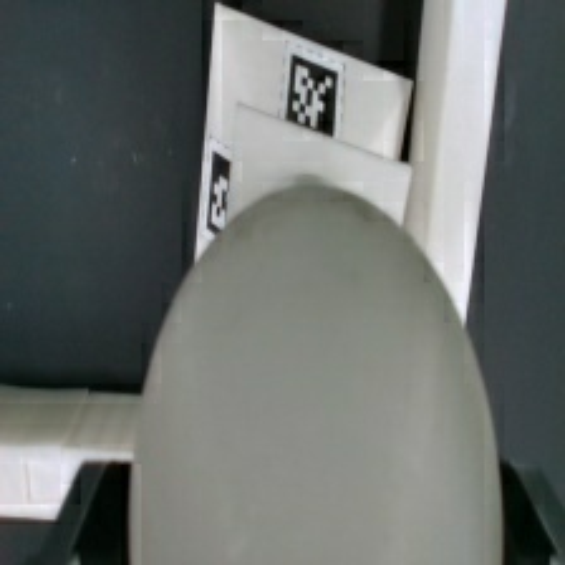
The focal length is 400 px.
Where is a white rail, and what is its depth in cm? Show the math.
Location: (460, 152)
Endpoints: (413, 151), (485, 160)
Size in pixels = sqrt((485 - 413)^2 + (160 - 151)^2) = 73 px
True size: about 2.9 cm
Depth = focal length * true size / size in pixels = 400 * 2.9 / 73 = 15.9 cm
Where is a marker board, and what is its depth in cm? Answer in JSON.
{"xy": [316, 64], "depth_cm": 17.0}
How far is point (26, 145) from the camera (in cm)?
17.7
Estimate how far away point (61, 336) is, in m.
0.193
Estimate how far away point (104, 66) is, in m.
0.173
